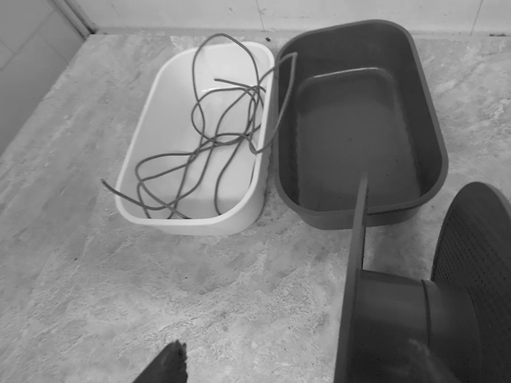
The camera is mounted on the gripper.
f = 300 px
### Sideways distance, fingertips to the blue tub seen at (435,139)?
right 13.9 centimeters

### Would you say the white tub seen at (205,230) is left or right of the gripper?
left

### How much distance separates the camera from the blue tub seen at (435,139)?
29.3 centimeters

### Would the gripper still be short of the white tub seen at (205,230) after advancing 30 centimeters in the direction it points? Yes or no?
no

